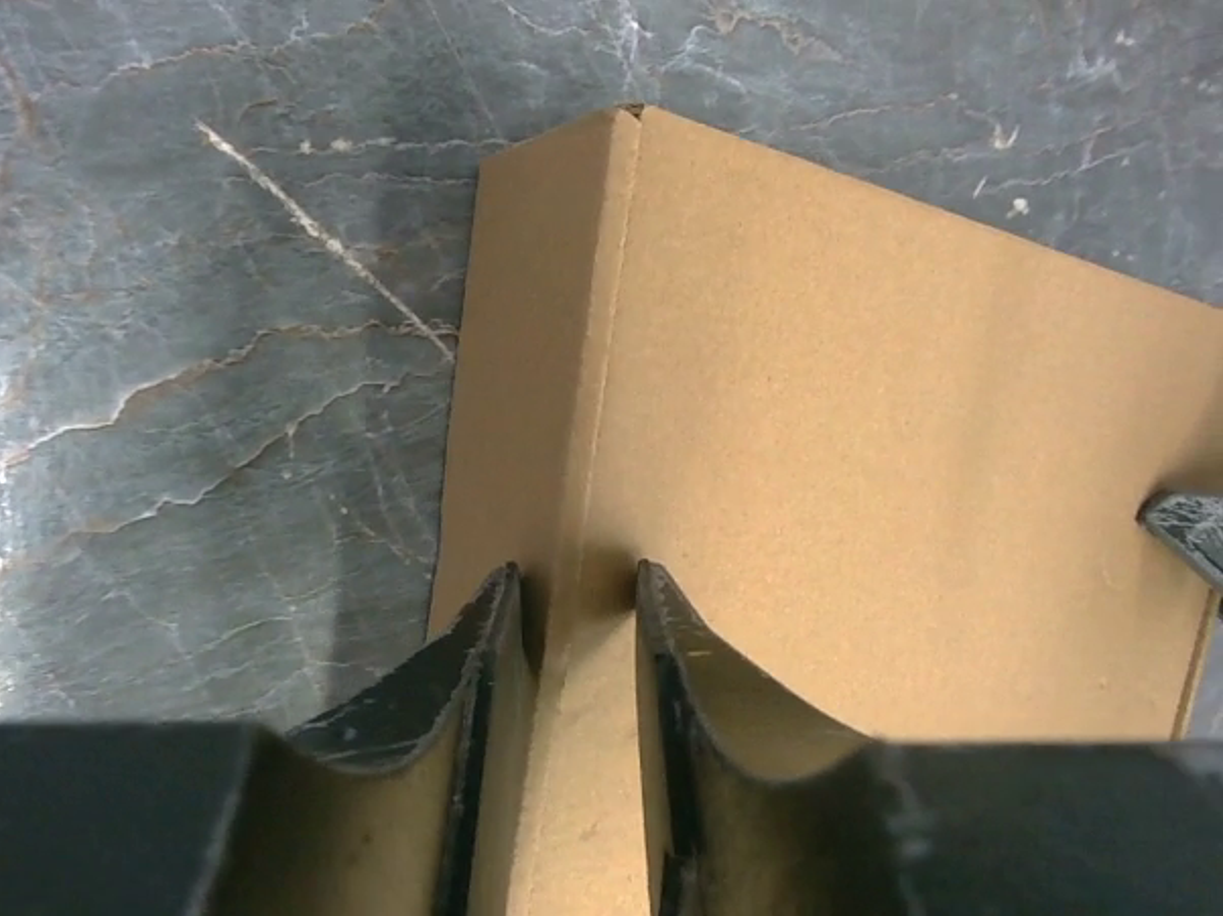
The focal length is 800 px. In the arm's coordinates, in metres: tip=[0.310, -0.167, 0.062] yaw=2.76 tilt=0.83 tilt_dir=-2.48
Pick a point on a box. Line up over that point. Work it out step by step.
Box: at (886, 425)
Where the gripper would land: (579, 583)
Error right in the picture ≈ 0.072 m
Error up in the picture ≈ 0.027 m
Picture right, in the arm's axes = (cos(yaw), sin(yaw)) = (cos(2.76), sin(2.76)) = (-0.928, 0.372)
Picture up, in the arm's axes = (-sin(yaw), cos(yaw)) = (-0.372, -0.928)
Move = error right × picture right + error up × picture up = 0.072 × (-0.928, 0.372) + 0.027 × (-0.372, -0.928) = (-0.077, 0.002) m
New position = tip + move = (0.310, -0.167) + (-0.077, 0.002) = (0.233, -0.165) m
Length of the move = √((-0.077)² + 0.002²) = 0.077 m
Lined up before the move (within 0.02 m)? 0.077 ≥ 0.02, so no
